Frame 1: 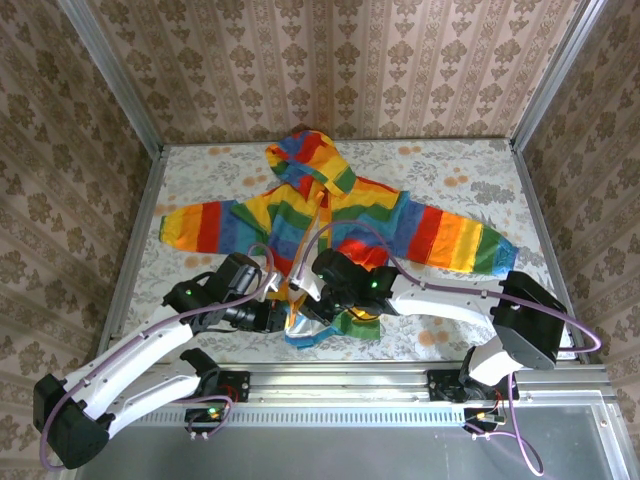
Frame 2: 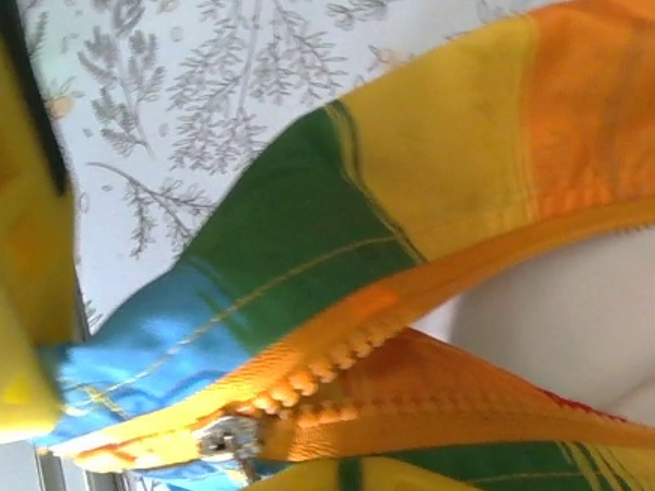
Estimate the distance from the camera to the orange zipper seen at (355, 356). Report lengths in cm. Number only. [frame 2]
9.2
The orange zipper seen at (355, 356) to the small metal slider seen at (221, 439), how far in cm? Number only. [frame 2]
2.4
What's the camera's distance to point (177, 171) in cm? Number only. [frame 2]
24.1
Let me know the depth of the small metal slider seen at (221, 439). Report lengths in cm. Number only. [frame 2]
9.0
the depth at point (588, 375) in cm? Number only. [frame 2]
17.7
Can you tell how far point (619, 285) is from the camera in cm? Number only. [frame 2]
18.0
